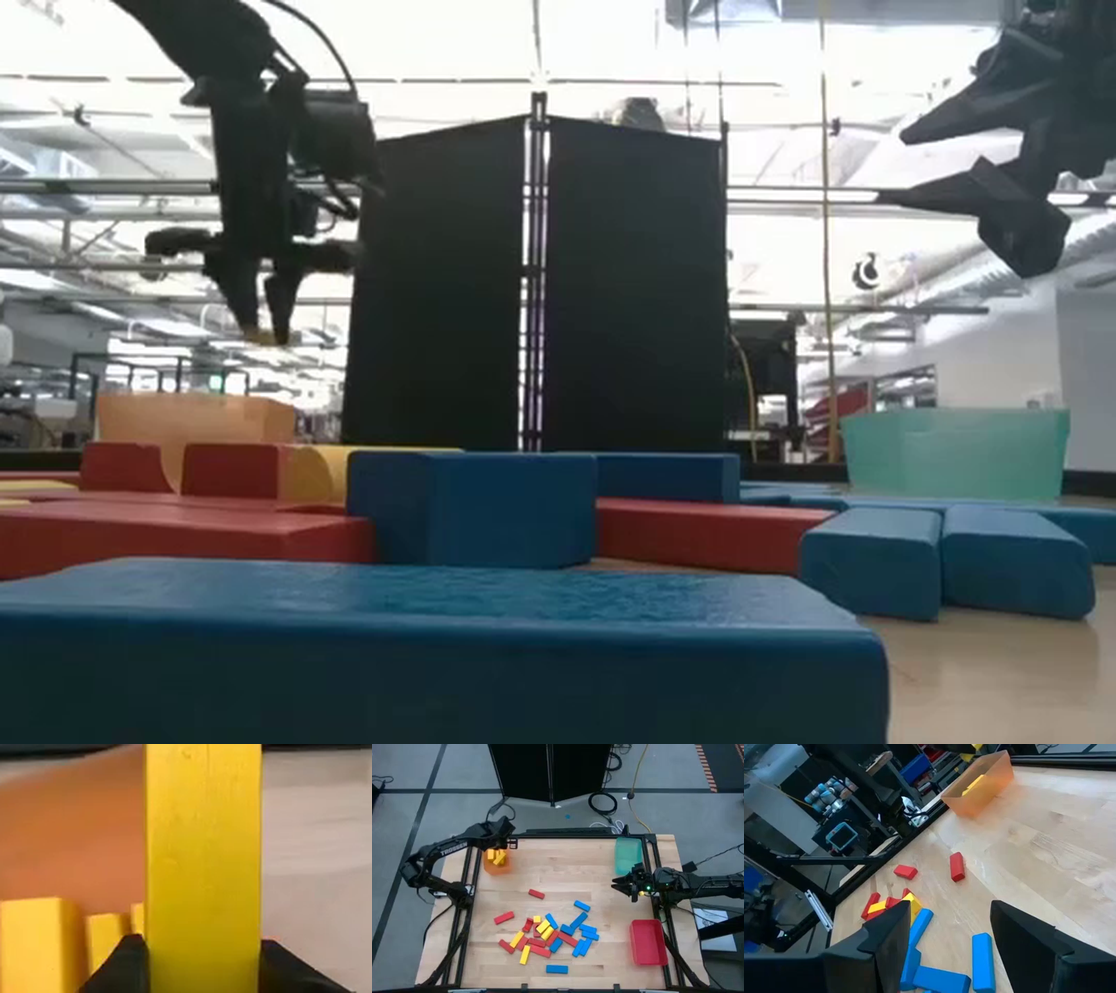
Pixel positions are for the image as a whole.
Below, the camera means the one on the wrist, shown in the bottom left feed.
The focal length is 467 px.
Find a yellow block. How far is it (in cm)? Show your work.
Pixel: (204, 884)
Opposite edges: (144, 911), (260, 912)
Apparent span = √((260 − 144)² + (912 − 911)²) = 116 px
True span ≈ 2.3 cm
Depth = focal length × true span ÷ apparent span = 467 × 2.3 ÷ 116 = 9.3 cm
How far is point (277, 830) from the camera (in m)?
0.240
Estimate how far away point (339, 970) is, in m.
0.228
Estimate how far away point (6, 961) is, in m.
0.206
